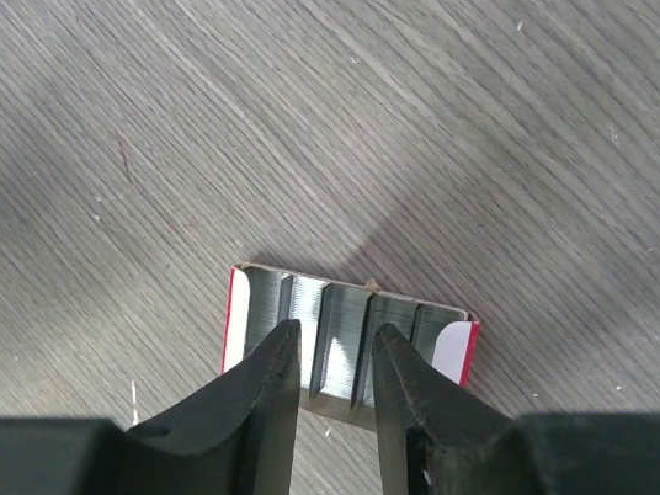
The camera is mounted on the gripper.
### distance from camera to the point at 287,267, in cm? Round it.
16 cm

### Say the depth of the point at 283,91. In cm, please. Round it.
15 cm

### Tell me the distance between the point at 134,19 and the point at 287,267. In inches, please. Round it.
3 in

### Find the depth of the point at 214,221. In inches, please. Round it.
7 in

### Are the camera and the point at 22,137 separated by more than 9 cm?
yep

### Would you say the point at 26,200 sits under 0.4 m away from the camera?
yep

